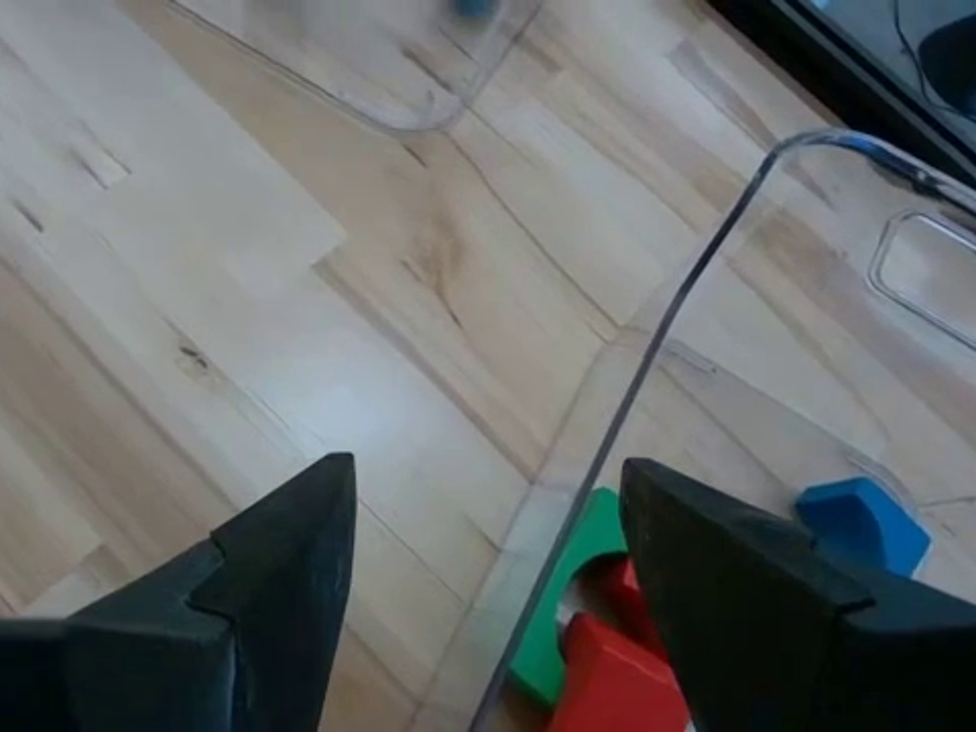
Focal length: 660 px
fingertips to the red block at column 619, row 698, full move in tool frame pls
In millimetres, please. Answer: Right 37 mm; down 85 mm; forward 34 mm
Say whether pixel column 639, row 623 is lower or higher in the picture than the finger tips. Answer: Lower
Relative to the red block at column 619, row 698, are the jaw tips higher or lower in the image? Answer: Higher
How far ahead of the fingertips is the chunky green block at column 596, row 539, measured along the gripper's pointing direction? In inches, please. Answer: Approx. 2.8 in
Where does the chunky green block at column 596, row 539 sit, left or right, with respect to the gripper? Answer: Right
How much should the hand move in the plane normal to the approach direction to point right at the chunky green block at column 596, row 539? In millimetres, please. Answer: Right 37 mm; down 62 mm
